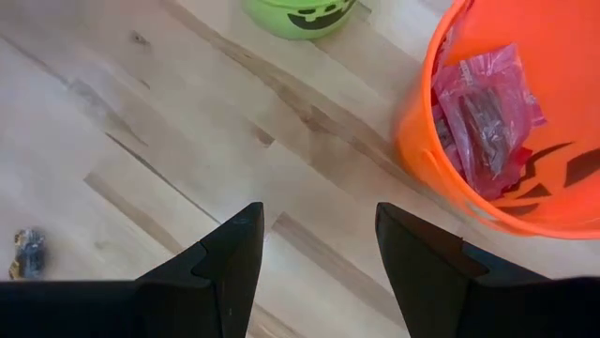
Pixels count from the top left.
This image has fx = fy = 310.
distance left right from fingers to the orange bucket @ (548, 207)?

0.146m right

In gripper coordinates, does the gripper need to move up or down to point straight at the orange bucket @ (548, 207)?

down

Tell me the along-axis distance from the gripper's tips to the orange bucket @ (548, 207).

roughly 0.073m

